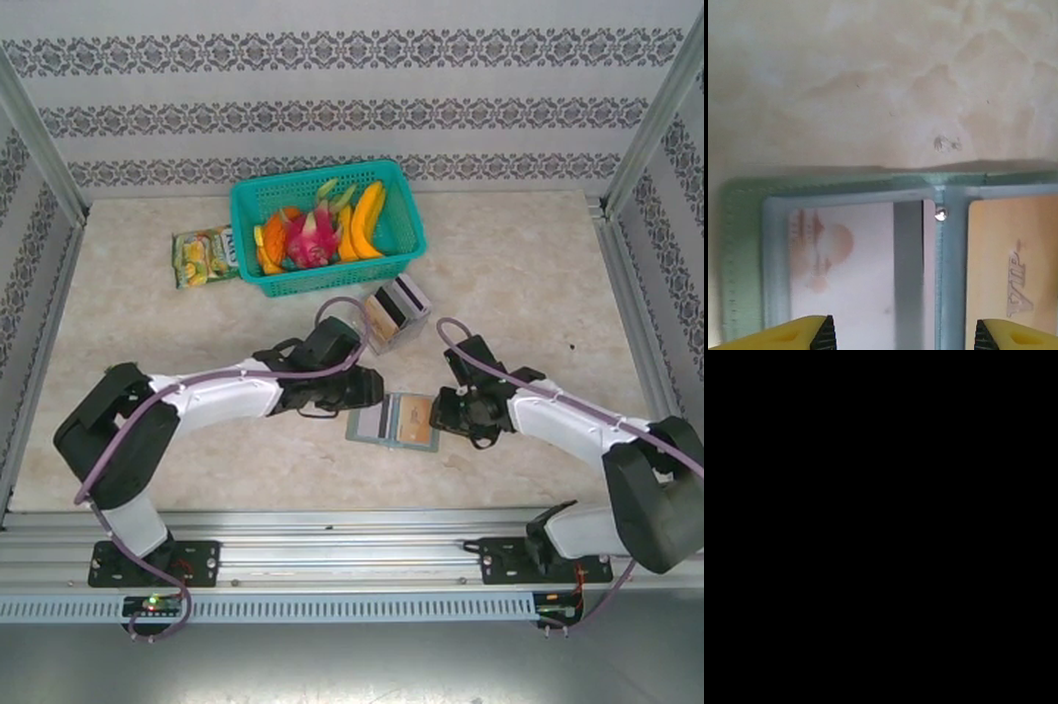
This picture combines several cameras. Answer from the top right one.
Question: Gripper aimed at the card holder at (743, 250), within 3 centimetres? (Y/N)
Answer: N

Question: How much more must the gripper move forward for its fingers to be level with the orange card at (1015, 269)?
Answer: around 7 centimetres

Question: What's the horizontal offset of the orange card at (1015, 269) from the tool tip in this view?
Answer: right 5 centimetres

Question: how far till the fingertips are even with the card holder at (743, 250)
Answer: around 3 centimetres

